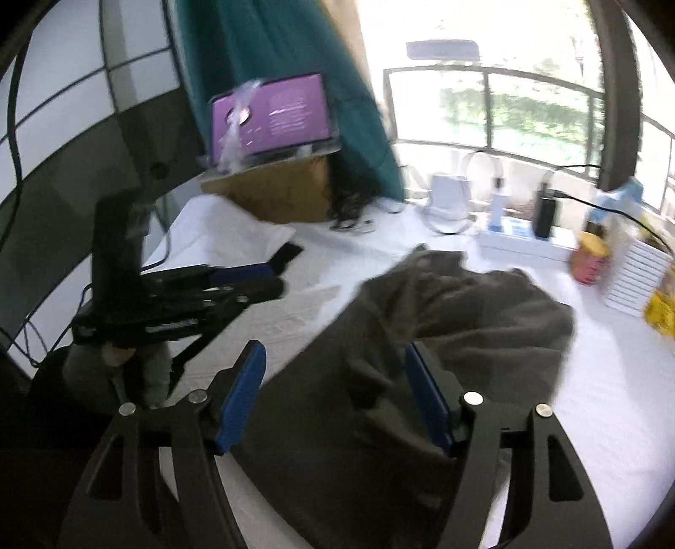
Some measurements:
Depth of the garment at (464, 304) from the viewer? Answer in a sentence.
I'd estimate 23.8 cm.
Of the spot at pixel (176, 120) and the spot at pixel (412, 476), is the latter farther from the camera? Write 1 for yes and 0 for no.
0
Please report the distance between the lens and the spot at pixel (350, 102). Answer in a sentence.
I'd say 41.0 cm.
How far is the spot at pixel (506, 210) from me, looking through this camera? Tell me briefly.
About 33.0 cm from the camera.
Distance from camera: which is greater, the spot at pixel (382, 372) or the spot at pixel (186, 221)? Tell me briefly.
The spot at pixel (186, 221), I'd say.
